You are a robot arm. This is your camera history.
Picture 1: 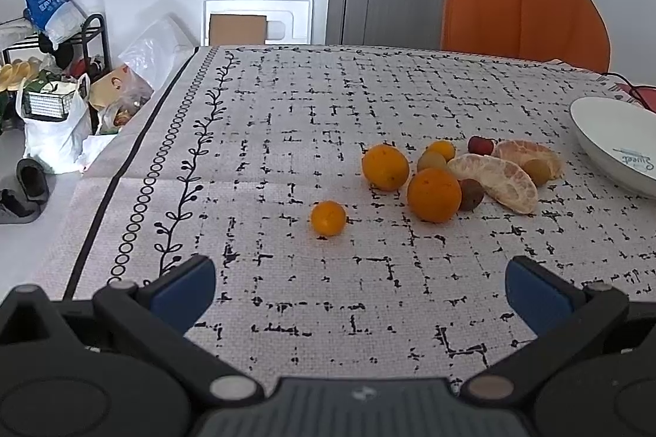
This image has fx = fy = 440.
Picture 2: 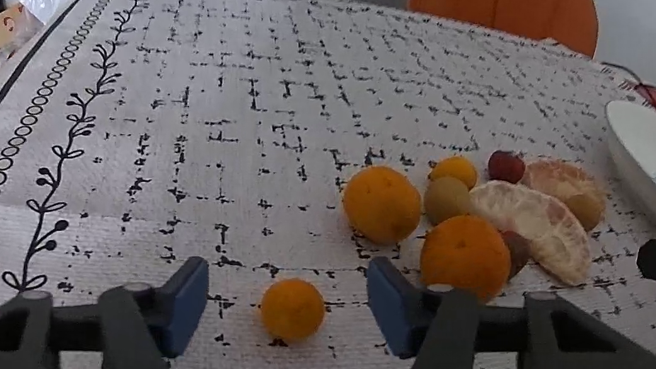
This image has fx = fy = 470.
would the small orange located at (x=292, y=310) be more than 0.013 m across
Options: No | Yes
Yes
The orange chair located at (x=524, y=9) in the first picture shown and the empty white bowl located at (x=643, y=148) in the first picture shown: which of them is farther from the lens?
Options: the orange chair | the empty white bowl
the orange chair
